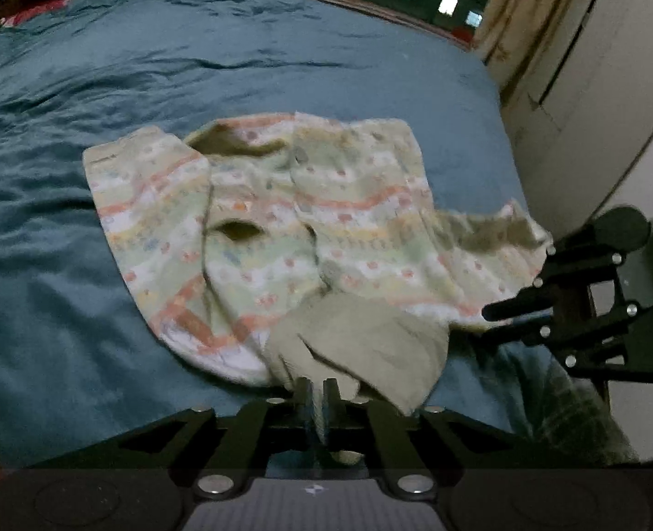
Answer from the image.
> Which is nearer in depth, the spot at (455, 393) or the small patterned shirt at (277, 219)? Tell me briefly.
Should be the spot at (455, 393).
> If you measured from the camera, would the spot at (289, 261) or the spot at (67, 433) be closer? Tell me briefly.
Should be the spot at (67, 433).
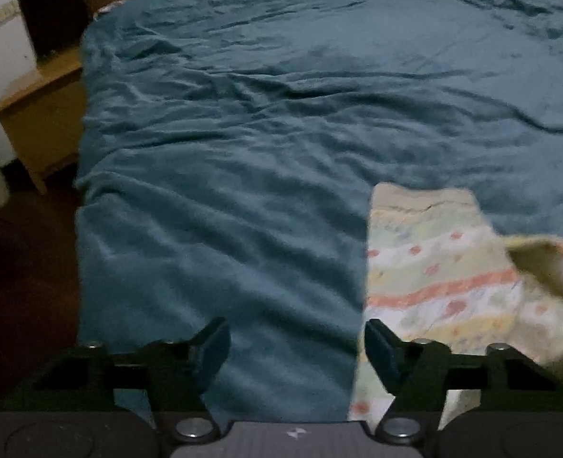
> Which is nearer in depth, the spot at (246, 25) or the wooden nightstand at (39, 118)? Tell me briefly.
Should be the spot at (246, 25).
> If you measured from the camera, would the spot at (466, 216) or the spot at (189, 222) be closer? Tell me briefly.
Should be the spot at (466, 216).
